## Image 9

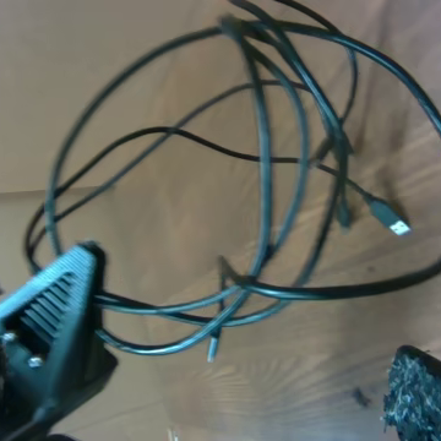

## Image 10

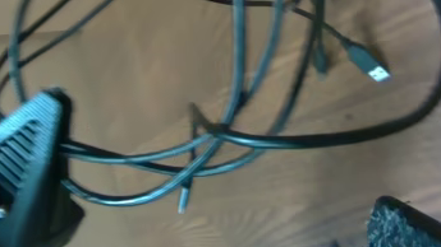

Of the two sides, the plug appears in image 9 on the right.
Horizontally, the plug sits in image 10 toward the right.
